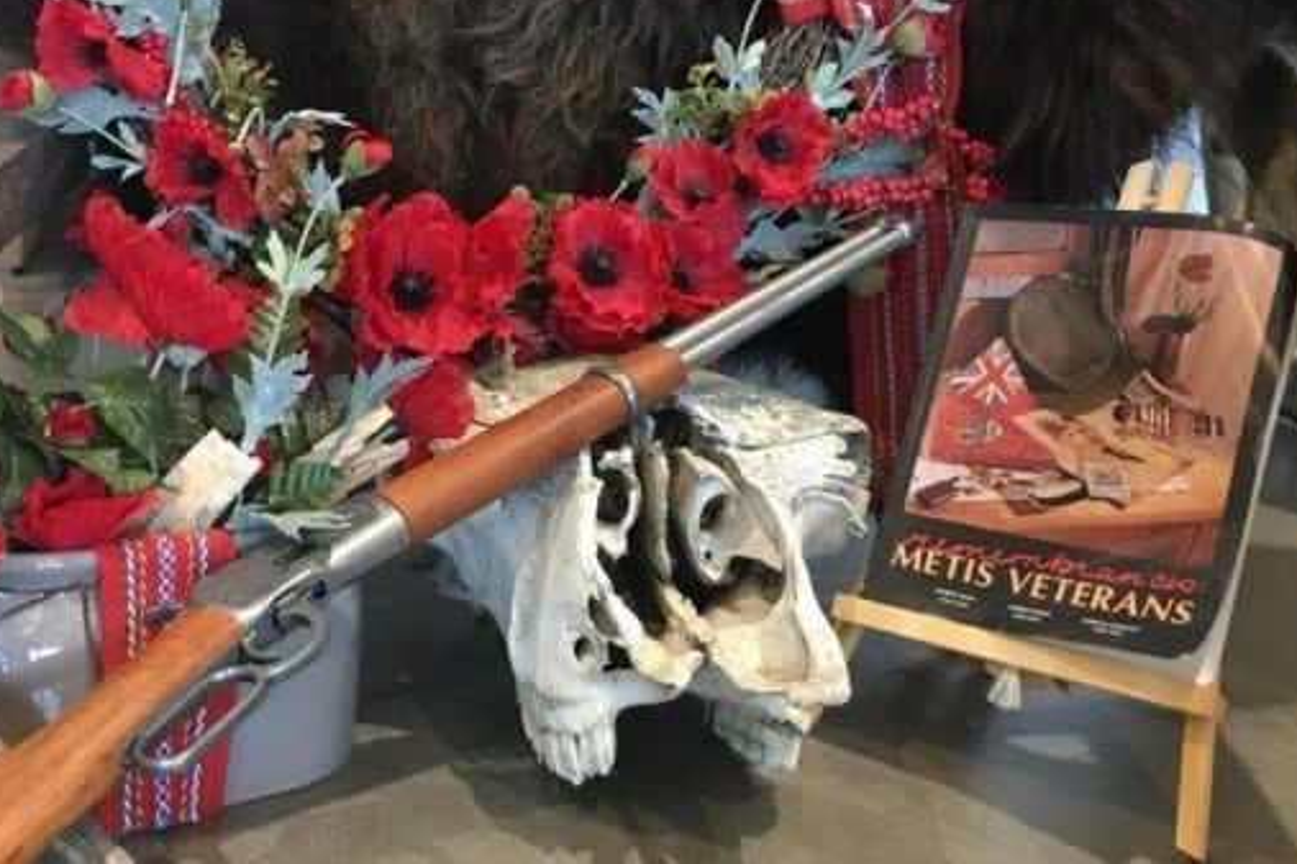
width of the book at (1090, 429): 0.2 m
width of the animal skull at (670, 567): 0.3 m
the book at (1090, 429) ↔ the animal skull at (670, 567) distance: 0.3 m
